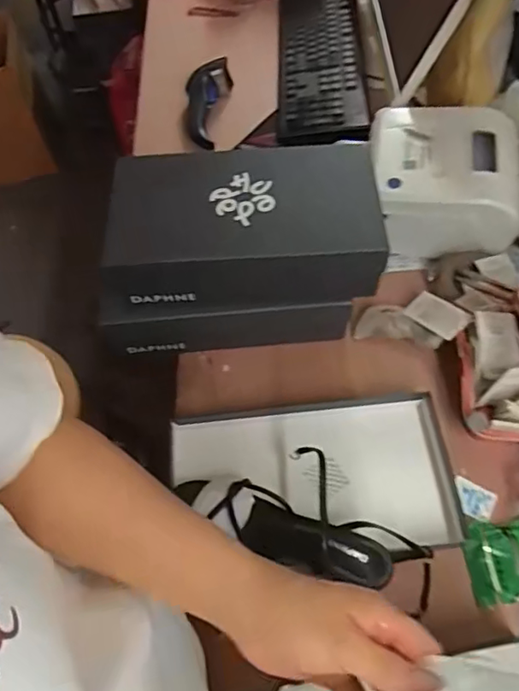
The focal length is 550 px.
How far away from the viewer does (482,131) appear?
688 mm

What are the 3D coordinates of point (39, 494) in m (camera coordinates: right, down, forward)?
(-0.136, 0.089, 0.347)

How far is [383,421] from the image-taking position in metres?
0.65

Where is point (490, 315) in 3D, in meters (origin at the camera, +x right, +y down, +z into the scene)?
(0.265, -0.039, 0.638)

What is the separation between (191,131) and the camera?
899 millimetres

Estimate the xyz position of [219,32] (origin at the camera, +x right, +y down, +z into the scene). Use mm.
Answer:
(-80, -617, 1025)

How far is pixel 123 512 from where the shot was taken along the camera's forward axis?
0.35 meters

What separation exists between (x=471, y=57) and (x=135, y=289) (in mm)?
537

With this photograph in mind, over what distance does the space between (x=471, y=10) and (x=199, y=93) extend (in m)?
0.44

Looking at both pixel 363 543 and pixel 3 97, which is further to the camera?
pixel 3 97

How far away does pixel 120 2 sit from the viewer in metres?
1.39

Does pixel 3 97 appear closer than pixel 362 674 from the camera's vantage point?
No

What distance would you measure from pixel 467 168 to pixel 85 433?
55.5 centimetres

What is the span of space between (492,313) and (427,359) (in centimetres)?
9.5

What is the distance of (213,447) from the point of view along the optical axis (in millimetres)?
664

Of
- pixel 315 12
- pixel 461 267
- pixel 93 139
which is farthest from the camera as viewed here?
pixel 93 139

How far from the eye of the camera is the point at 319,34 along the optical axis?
0.97 m

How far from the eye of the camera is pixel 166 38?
1.00 metres

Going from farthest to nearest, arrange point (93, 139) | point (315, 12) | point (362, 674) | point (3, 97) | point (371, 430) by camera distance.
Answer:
1. point (93, 139)
2. point (3, 97)
3. point (315, 12)
4. point (371, 430)
5. point (362, 674)

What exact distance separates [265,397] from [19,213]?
129.2 centimetres

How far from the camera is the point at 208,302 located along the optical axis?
62.9 centimetres

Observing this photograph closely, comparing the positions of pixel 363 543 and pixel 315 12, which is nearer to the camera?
pixel 363 543

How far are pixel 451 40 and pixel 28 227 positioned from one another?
135.9 centimetres
